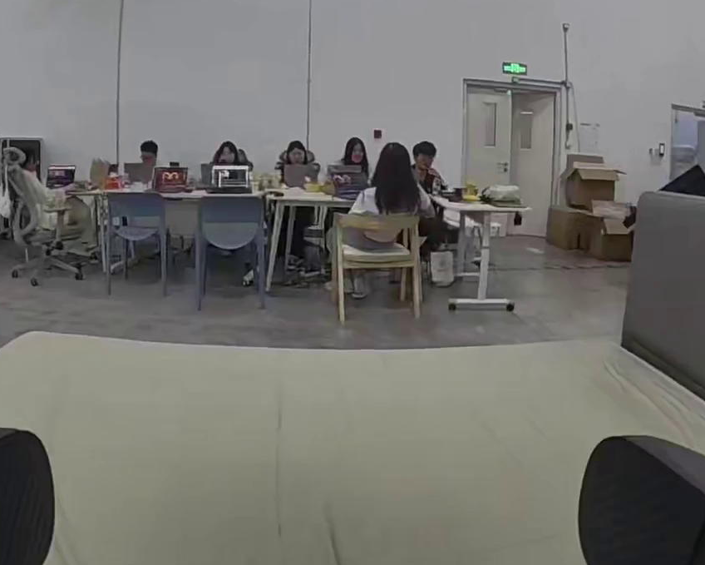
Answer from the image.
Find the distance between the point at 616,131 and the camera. 637.0 cm
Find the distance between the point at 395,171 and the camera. 290.5 cm
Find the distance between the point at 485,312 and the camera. 347.9 cm
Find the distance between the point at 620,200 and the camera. 667.5 cm
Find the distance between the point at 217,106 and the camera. 575.7 cm
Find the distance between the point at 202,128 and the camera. 581.9 cm
